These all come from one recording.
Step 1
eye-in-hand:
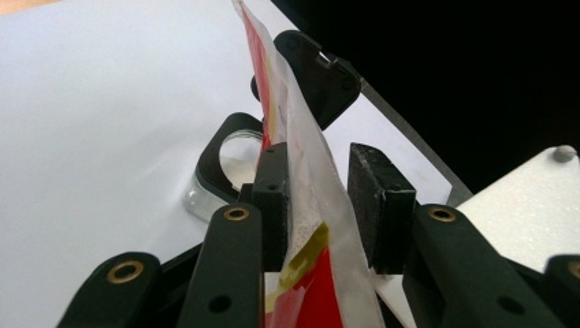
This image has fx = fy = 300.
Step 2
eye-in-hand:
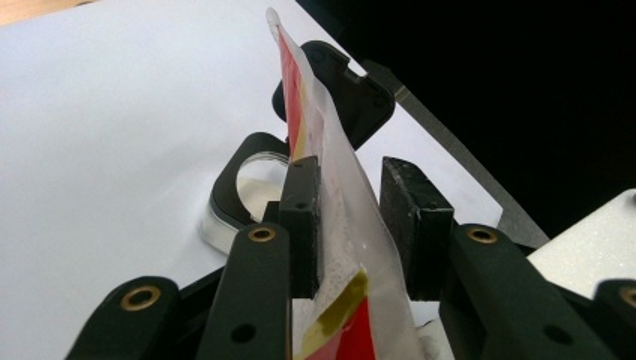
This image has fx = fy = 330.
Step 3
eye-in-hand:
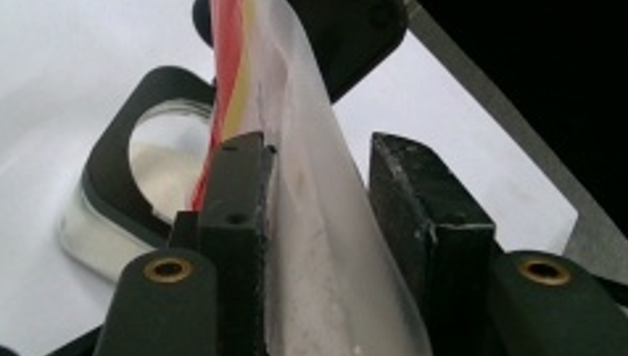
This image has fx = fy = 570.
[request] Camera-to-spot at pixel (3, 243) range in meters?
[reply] 0.254 m
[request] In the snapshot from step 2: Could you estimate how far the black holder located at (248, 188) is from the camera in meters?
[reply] 0.310 m
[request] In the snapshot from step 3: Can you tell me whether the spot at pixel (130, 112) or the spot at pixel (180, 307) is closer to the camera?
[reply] The spot at pixel (180, 307)
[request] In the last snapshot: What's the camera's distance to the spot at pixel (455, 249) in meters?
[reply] 0.081 m
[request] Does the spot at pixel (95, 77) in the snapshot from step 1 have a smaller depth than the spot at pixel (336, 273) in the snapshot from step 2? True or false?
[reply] False
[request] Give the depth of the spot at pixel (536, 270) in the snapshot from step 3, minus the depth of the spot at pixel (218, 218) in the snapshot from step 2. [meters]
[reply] -0.139 m
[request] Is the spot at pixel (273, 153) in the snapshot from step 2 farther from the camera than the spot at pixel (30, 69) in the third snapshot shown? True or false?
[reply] False
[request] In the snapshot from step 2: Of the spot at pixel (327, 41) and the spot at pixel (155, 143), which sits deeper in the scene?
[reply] The spot at pixel (327, 41)
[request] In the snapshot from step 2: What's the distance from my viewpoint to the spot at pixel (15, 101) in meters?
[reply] 0.255 m
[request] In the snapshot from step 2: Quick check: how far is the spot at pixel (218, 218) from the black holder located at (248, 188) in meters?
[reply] 0.093 m
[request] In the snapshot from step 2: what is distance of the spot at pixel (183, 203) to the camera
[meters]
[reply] 0.278 m
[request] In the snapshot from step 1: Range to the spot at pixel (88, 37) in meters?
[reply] 0.303 m
